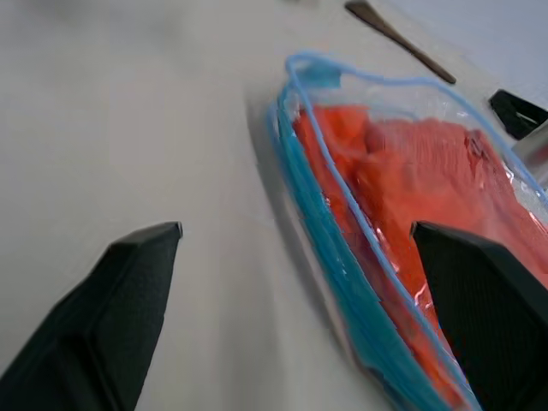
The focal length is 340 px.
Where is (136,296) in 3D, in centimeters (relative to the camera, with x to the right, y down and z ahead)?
(-2.8, 1.9, 7.0)

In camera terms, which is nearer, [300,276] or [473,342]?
[473,342]

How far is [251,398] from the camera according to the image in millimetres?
133

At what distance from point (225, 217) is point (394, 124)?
0.497 feet

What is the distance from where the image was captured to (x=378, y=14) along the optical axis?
22.35 inches

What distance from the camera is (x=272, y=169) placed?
0.228 meters

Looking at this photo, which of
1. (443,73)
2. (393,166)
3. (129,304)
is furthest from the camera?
(443,73)

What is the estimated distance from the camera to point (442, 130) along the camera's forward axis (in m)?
0.267

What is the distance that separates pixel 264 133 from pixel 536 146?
33.9 centimetres

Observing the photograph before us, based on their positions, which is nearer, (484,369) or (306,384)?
(484,369)

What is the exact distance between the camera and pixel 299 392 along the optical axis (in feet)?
0.465

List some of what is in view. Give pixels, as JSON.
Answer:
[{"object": "pouch", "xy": [318, 224]}]

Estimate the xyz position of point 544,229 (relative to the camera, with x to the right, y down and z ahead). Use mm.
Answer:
(197, 17, 239)

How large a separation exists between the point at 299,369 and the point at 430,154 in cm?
17.6

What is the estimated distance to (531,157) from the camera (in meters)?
0.389

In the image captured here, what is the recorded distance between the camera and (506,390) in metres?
0.063

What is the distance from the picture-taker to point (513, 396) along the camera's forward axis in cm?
6.2

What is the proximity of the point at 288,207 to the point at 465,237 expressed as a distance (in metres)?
0.135
